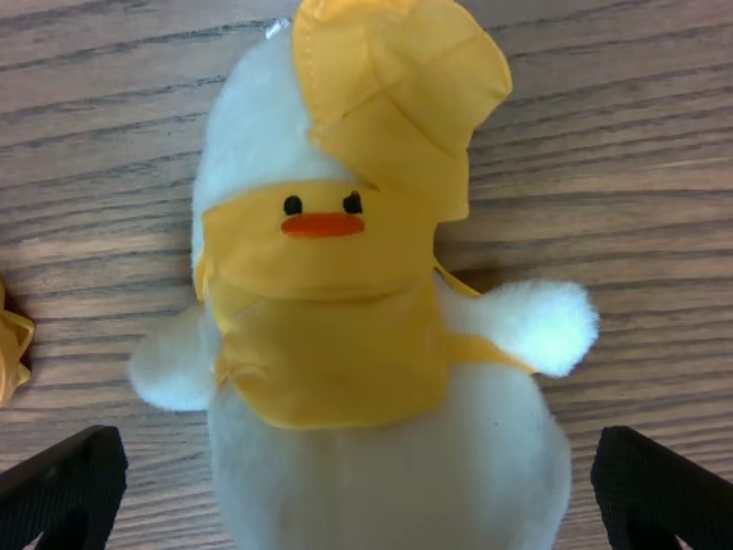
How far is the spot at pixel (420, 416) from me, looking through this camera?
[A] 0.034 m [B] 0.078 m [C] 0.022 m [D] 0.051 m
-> [B]
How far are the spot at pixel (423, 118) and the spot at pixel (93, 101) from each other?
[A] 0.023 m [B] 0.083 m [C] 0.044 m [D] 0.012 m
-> [B]
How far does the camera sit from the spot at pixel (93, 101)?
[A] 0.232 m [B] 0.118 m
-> [B]
